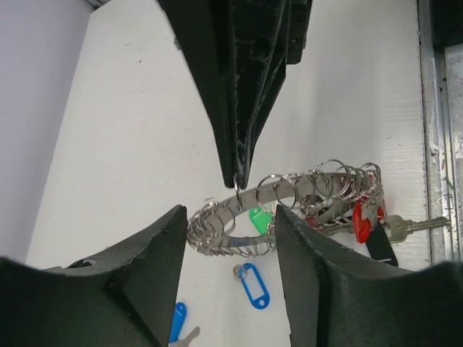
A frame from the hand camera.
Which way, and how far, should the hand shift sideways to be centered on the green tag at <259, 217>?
Right 29 mm.

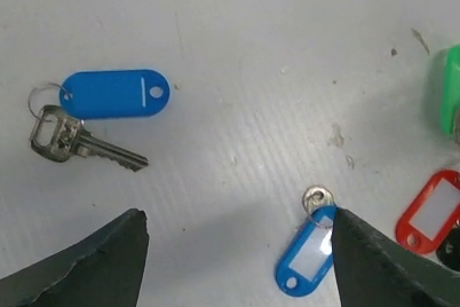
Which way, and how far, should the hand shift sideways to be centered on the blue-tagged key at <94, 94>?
Left 66 mm.

